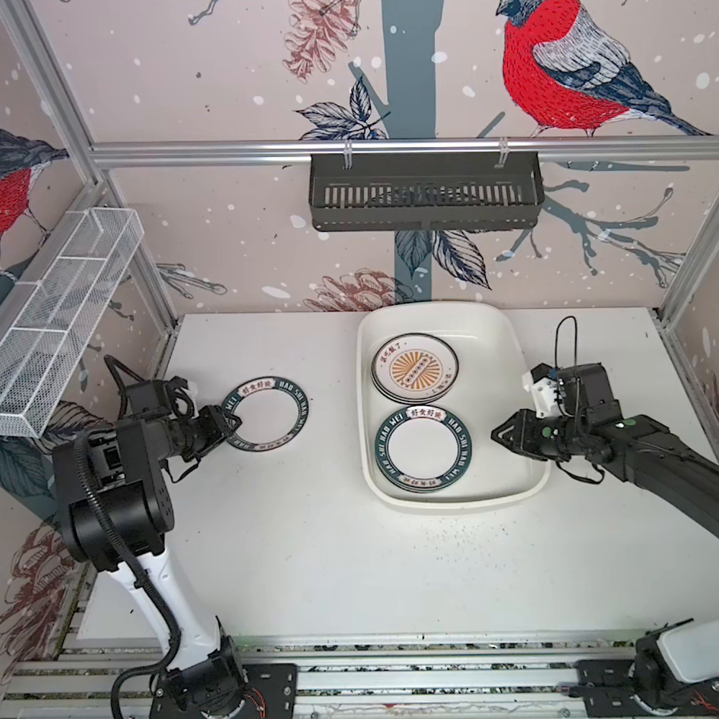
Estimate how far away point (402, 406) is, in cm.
104.7
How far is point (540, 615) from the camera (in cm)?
82.7
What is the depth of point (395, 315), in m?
1.100
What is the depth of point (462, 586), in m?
0.849
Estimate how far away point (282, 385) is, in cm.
110.1
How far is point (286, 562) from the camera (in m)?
0.875
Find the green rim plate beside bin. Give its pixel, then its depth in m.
(425, 448), 0.988 m
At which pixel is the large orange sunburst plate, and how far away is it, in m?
(411, 367), 1.108 m
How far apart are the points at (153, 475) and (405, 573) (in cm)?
47.4
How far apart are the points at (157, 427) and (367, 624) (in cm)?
44.0
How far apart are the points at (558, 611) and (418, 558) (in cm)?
23.3
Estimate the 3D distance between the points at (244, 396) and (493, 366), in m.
0.531
